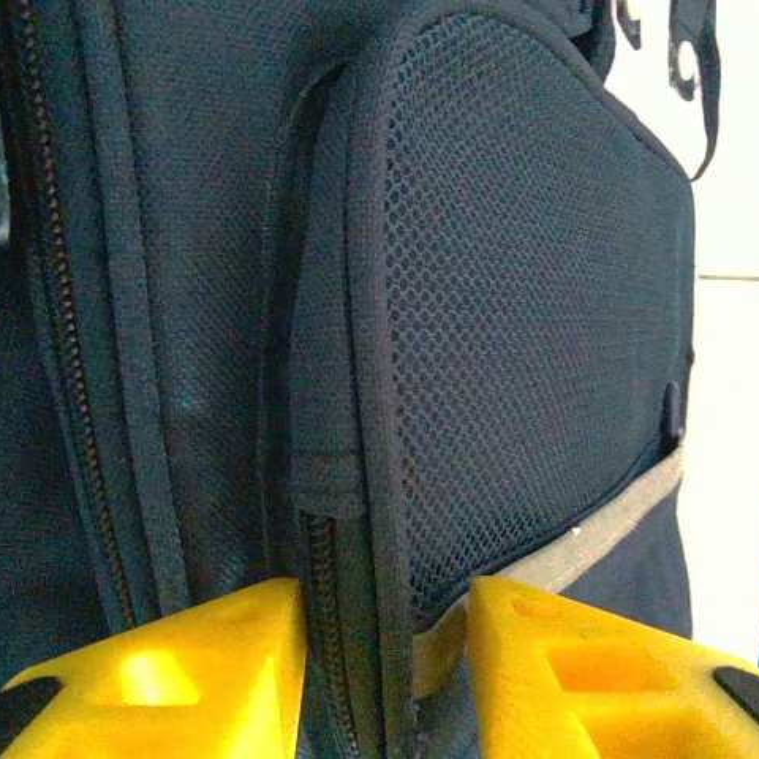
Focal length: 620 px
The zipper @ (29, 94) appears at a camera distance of 82 mm.
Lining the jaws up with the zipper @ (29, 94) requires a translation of 48 mm to the left and 70 mm up.
